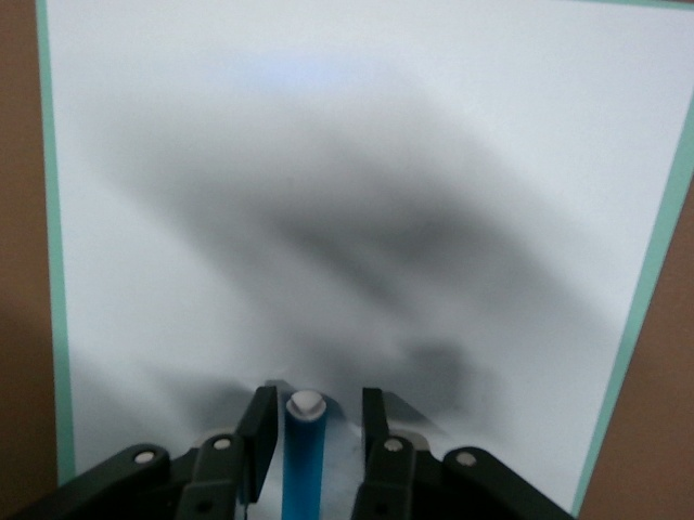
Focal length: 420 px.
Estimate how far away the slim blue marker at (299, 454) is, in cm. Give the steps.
Real size ≈ 1.5 cm
Endpoints: (284, 454), (323, 455)
Size in pixels = √((323 − 284)² + (455 − 454)²) = 39 px
Depth = focal length × real size ÷ size in pixels = 420 × 1.5 ÷ 39 = 16.2 cm
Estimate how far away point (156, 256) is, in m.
0.16
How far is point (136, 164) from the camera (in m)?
0.15
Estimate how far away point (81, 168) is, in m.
0.15
